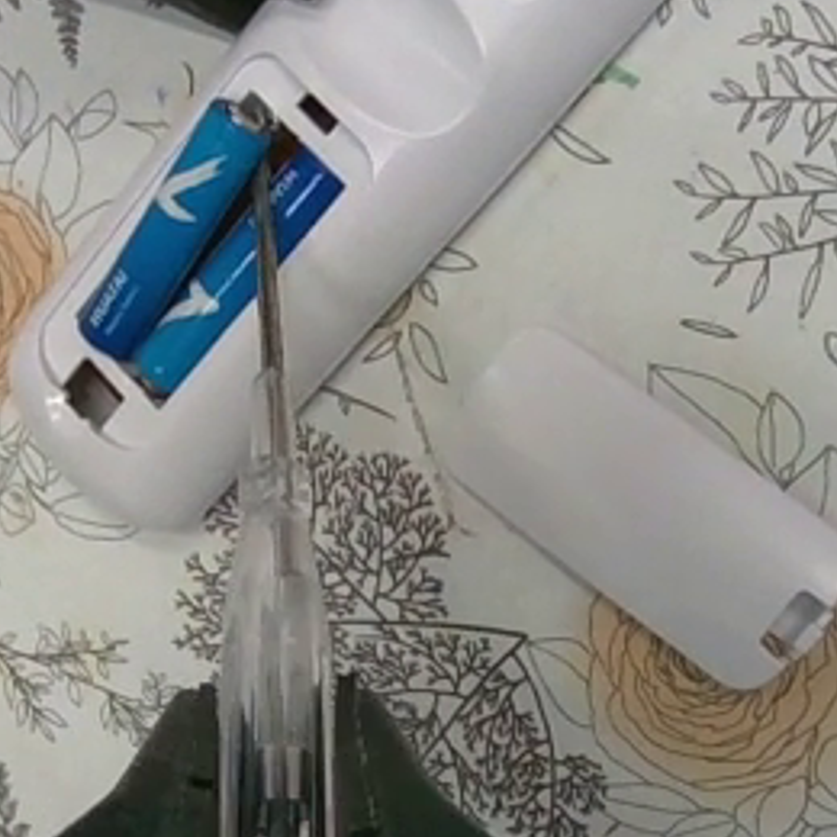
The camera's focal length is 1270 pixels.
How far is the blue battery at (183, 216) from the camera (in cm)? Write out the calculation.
True span ~ 4.4 cm
Edges: (103, 348), (256, 98)
Apparent span = sqrt((256 - 103)**2 + (348 - 98)**2) = 293 px
Depth = focal length * true span / apparent span = 1270 * 4.4 / 293 = 19.1 cm
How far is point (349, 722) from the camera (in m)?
0.130
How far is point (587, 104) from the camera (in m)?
0.184
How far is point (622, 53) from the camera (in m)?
0.181
